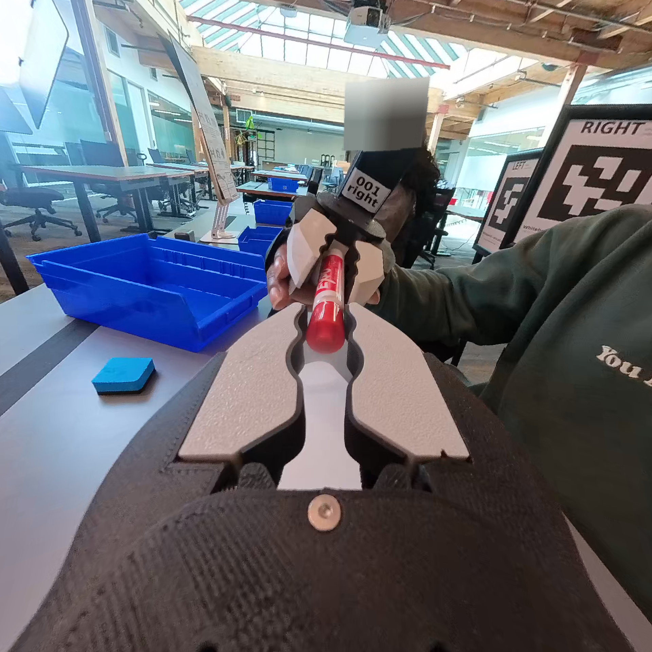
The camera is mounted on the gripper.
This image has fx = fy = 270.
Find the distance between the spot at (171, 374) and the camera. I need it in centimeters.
Its depth is about 37.0 cm.
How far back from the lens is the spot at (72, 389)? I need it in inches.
That's 13.0 in.
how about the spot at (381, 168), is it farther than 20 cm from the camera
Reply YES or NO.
YES
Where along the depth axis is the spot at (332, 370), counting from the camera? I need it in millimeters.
Around 409 mm.
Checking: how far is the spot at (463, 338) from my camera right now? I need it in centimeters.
Somewhere near 45.7 cm.
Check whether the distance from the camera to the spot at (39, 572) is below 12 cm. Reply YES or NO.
NO
